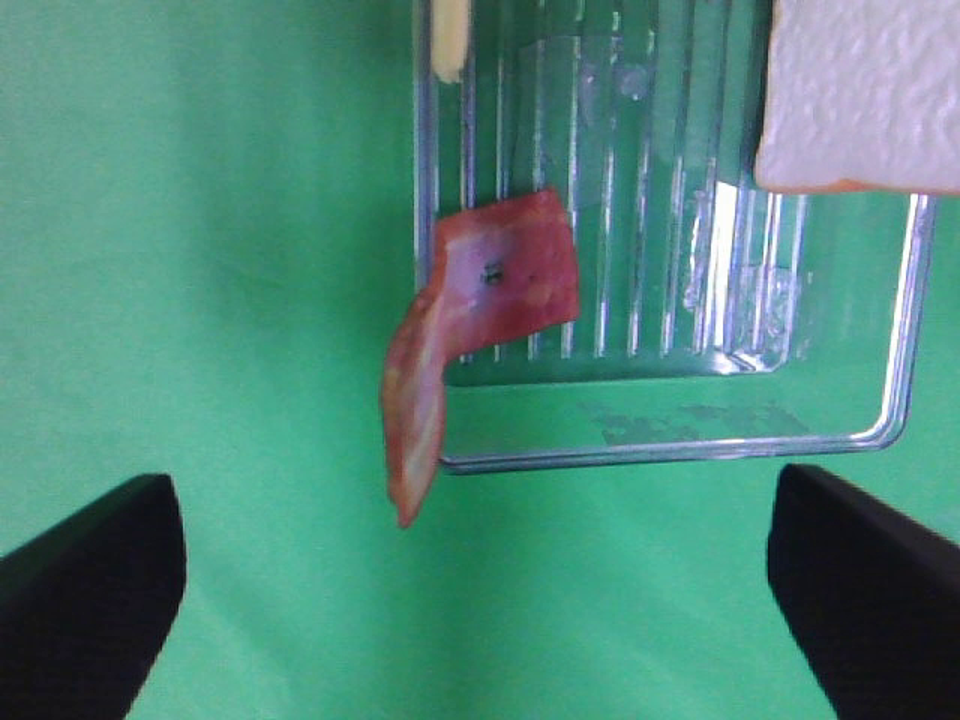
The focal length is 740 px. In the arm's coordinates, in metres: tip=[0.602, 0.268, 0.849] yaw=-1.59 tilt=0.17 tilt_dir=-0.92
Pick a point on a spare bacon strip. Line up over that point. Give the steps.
Spare bacon strip: at (473, 302)
Where the gripper would land: (446, 421)
Offset right in the picture ≈ 0.016 m
Offset up in the picture ≈ 0.010 m
Picture right, in the arm's axes = (cos(yaw), sin(yaw)) = (cos(-1.59), sin(-1.59)) = (-0.019, -1.000)
Picture up, in the arm's axes = (-sin(yaw), cos(yaw)) = (1.000, -0.019)
Move = offset right · picture right + offset up · picture up = 0.016 · (-0.019, -1.000) + 0.010 · (1.000, -0.019) = (0.010, -0.016) m
Goal = tip + move = (0.602, 0.268) + (0.010, -0.016) = (0.612, 0.252) m
Distance to move = √(0.010² + (-0.016)²) = 0.019 m
Lined up already (within 0.02 m)? 0.019 < 0.02, so yes
